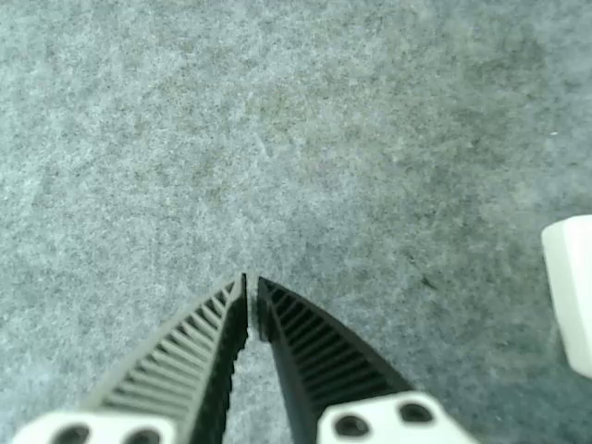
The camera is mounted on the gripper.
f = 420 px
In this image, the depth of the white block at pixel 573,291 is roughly 126 mm.
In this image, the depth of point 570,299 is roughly 128 mm.
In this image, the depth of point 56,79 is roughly 189 mm.
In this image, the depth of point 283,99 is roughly 170 mm.
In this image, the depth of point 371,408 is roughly 73 mm.
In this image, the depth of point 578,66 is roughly 153 mm.
